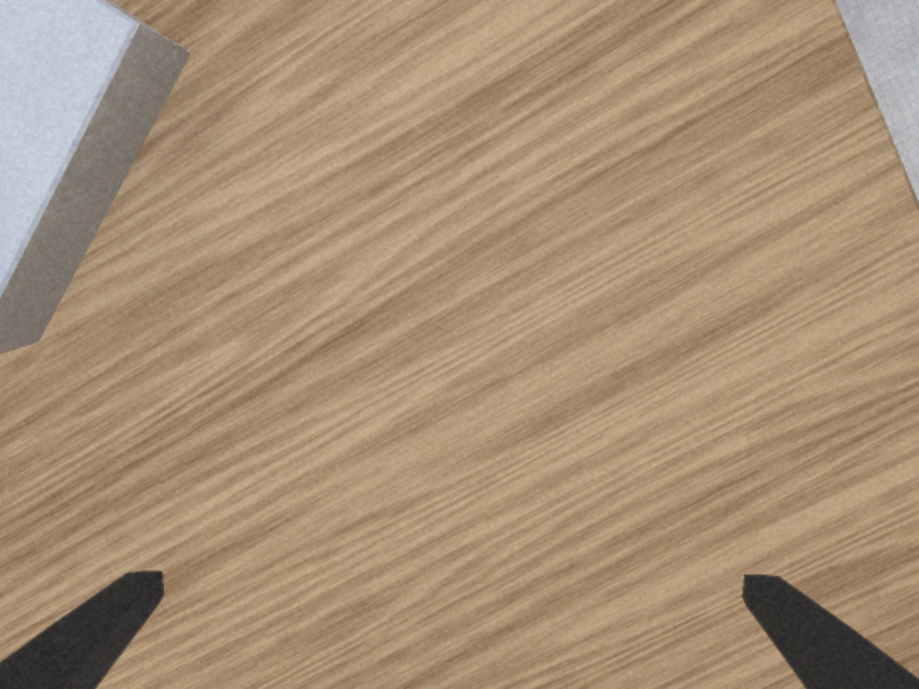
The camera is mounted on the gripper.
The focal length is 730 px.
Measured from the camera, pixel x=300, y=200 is 19.0 centimeters away.
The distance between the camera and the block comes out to 15.7 centimeters.
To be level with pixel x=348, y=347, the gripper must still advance 10.6 centimeters.
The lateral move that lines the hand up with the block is 9.2 centimeters to the left.
